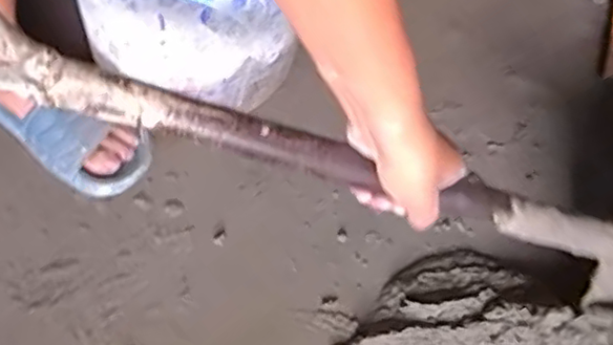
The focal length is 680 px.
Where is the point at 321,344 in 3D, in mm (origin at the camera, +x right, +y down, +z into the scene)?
(12, 170, 698)

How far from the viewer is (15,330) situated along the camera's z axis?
0.654m

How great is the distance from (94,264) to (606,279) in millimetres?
520

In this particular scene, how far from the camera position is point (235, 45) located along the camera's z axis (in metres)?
0.668

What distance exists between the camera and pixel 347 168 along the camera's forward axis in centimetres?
54.3

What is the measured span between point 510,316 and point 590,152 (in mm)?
250

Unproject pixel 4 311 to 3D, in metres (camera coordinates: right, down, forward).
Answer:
(-0.297, 0.136, 0.660)

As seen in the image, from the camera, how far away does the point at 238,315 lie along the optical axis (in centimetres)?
70.3

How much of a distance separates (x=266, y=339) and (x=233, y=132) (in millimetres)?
278

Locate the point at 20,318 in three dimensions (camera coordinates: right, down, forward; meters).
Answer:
(-0.283, 0.143, 0.663)

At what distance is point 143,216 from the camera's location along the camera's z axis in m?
0.742

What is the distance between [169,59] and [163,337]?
27.8cm

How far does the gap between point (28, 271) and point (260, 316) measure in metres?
0.241

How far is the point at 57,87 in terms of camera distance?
44.4 cm

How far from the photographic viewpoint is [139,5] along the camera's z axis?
606 millimetres

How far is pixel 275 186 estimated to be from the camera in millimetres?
780

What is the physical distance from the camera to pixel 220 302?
70.8cm

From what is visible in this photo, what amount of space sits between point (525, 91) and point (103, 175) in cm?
54.3
